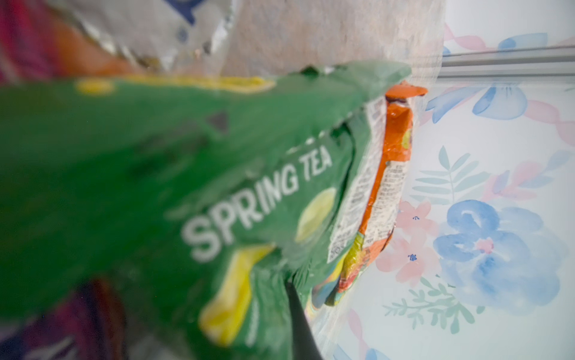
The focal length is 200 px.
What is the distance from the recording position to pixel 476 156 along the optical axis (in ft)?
1.149

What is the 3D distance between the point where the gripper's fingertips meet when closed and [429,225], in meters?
0.398

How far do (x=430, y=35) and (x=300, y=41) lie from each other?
0.853 feet

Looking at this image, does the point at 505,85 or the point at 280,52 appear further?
the point at 505,85

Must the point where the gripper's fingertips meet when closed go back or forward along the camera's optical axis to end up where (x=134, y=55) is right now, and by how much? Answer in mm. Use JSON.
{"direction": "back", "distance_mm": 44}

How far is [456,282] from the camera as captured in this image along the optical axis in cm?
33.0

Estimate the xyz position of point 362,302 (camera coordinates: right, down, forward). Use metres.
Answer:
(0.179, 0.228, 0.398)

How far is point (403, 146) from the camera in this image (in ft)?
0.405

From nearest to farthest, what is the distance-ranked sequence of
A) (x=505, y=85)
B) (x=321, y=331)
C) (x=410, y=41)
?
(x=410, y=41) < (x=321, y=331) < (x=505, y=85)

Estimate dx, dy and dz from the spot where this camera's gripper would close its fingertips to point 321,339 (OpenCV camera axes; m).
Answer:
(0.068, 0.150, 0.176)

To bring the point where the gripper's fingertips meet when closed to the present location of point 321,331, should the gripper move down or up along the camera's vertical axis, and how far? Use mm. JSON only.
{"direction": "down", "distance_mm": 131}

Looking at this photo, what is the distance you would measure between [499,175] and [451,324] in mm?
239

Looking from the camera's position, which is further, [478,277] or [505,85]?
[505,85]

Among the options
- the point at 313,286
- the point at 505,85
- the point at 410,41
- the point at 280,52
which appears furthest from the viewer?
the point at 505,85

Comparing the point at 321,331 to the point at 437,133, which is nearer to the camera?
the point at 321,331

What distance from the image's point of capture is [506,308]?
29.5 cm

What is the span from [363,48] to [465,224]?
0.368 m

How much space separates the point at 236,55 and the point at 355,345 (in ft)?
1.630

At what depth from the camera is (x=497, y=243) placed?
314 mm

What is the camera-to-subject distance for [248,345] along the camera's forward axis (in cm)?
5.1

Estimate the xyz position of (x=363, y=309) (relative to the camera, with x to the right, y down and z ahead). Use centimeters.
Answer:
(17.9, 23.9, 39.5)

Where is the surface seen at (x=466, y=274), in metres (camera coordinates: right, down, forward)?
(0.316, 0.142, 0.326)

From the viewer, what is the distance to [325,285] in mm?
121

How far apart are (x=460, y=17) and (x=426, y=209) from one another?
11.51 inches

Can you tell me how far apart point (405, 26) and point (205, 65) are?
205mm

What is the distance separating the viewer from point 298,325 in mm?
66

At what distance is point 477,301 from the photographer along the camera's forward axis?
0.312 meters
